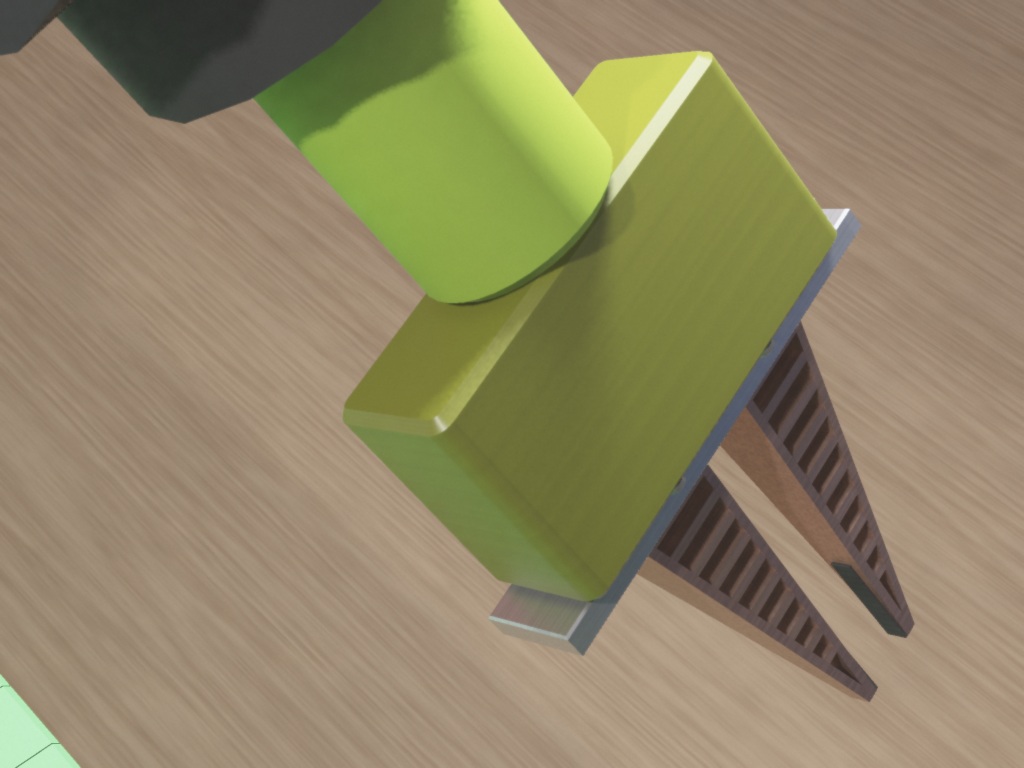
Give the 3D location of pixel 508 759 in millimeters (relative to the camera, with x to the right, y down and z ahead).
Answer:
(-2, 253, 1268)

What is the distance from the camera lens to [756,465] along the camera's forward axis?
15.26 inches

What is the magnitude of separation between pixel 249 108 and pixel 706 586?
4.681ft

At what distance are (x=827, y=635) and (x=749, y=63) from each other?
145.4cm

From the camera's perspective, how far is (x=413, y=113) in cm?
30.6

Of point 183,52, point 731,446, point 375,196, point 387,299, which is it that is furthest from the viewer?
point 387,299

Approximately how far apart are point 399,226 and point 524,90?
0.103 feet

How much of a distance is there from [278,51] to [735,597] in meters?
0.152

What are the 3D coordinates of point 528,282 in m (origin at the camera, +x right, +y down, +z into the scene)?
(0.003, -0.018, 0.329)

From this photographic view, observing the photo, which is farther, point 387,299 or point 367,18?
point 387,299

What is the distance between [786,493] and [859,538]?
0.080 ft

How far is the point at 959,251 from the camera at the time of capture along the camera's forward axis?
5.316 ft

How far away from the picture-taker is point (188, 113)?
296mm

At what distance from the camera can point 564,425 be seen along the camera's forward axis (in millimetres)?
331

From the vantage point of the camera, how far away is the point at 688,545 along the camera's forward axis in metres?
0.362

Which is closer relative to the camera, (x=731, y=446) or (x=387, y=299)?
(x=731, y=446)

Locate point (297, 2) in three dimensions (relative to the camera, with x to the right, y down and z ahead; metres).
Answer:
(-0.032, -0.056, 0.278)

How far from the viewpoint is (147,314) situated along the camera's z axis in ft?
5.086

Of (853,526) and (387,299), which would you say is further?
(387,299)

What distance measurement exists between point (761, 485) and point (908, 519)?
3.459 ft

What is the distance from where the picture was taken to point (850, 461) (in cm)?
39.3

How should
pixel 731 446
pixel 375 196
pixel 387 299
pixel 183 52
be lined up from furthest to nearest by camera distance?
pixel 387 299
pixel 731 446
pixel 375 196
pixel 183 52

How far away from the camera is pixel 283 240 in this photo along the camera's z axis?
1.614 metres
